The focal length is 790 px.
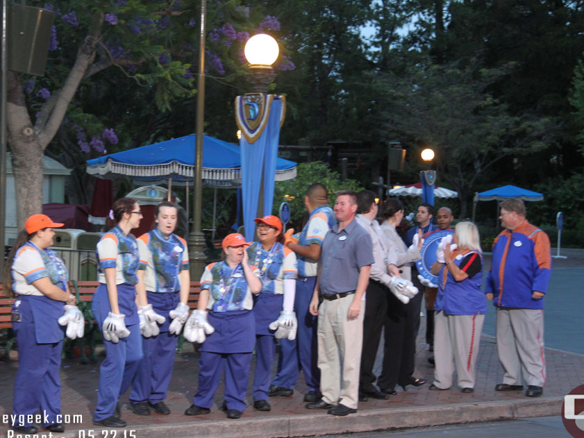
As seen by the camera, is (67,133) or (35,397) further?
(67,133)

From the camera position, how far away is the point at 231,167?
13.3m

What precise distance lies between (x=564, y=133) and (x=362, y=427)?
3489 centimetres

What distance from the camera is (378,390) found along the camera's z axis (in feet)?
24.8

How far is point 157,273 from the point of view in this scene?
6.49 meters

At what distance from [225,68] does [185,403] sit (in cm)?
1183

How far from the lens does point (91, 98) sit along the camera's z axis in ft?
73.8

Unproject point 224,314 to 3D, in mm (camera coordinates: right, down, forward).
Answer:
(-554, 789, 6496)

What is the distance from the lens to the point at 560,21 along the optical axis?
41280mm

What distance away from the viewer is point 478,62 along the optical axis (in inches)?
1507

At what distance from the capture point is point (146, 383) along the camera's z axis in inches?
257

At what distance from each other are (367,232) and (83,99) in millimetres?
17344

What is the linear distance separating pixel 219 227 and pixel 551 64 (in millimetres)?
22368

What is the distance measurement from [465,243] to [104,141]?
13.2 meters

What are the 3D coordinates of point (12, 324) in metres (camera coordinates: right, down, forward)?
(-2.01, 0.76, 5.64)

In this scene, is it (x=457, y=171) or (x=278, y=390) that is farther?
(x=457, y=171)

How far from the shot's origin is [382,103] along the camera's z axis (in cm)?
3893

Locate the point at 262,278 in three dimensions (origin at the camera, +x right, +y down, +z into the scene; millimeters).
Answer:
(-254, 514, 6880)

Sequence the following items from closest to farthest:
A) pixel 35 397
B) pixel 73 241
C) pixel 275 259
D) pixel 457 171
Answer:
pixel 35 397 < pixel 275 259 < pixel 73 241 < pixel 457 171

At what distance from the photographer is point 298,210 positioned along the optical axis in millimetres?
22247

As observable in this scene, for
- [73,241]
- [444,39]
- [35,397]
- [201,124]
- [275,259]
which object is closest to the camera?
[35,397]

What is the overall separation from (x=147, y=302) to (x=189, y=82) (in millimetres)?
9260

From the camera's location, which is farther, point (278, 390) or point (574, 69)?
point (574, 69)
